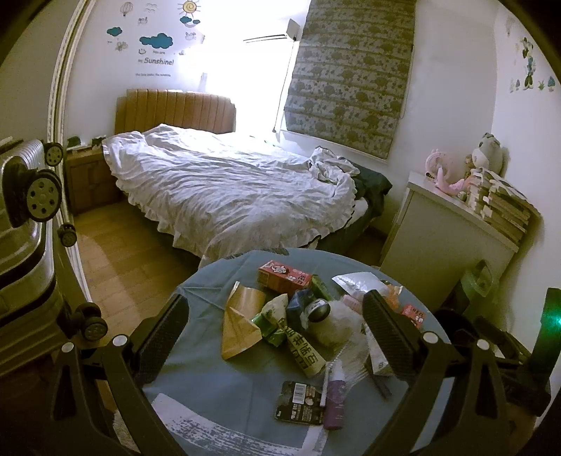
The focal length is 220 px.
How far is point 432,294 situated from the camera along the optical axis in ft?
2.50

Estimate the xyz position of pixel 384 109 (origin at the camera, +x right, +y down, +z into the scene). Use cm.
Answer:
(99.6, -115.6, 157.8)

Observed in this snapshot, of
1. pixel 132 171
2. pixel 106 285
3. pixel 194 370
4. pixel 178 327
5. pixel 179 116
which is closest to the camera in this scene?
pixel 178 327

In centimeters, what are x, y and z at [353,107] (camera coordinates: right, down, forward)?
(74.7, -123.0, 174.1)

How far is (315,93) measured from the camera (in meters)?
1.89

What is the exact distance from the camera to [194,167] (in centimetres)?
134.0

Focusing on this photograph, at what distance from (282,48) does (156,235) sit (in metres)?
2.48

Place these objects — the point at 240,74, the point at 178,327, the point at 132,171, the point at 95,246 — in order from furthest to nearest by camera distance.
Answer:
1. the point at 240,74
2. the point at 132,171
3. the point at 95,246
4. the point at 178,327

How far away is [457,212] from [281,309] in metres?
0.79

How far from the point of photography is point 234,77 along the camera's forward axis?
7.667ft

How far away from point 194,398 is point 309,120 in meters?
2.38

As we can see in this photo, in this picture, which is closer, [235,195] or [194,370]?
[194,370]

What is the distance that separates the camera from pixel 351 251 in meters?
1.62

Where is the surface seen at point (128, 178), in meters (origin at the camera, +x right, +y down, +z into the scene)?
(-1.032, -0.393, 1.221)

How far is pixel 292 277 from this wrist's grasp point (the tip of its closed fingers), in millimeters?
245

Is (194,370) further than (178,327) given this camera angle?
Yes

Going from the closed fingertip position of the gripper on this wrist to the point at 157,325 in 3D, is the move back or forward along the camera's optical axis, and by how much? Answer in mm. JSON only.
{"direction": "back", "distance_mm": 54}

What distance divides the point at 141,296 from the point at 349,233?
1.21 meters

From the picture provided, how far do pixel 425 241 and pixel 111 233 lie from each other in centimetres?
188.9

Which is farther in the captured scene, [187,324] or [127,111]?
[127,111]

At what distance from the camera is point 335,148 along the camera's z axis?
2.00 metres

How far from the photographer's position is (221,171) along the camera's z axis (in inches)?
55.56

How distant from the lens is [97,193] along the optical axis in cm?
139.1

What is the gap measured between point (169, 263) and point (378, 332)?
4.261 feet

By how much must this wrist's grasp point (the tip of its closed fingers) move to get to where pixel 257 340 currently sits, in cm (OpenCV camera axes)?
(-2.4, 10.5, 13.1)

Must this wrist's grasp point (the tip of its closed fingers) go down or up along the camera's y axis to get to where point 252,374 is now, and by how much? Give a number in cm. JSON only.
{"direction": "down", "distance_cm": 15.1}

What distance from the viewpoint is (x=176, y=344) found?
9.88 inches
